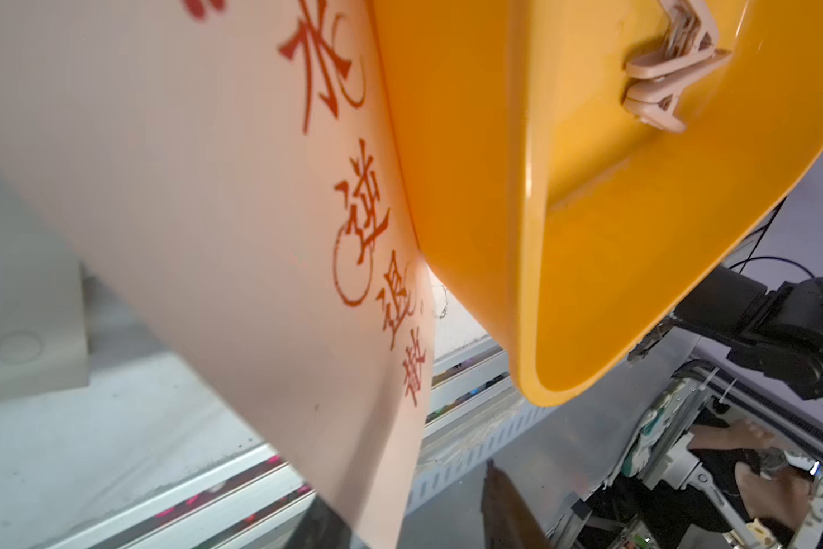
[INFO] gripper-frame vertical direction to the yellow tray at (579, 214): up
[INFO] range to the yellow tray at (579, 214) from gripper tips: 14 centimetres
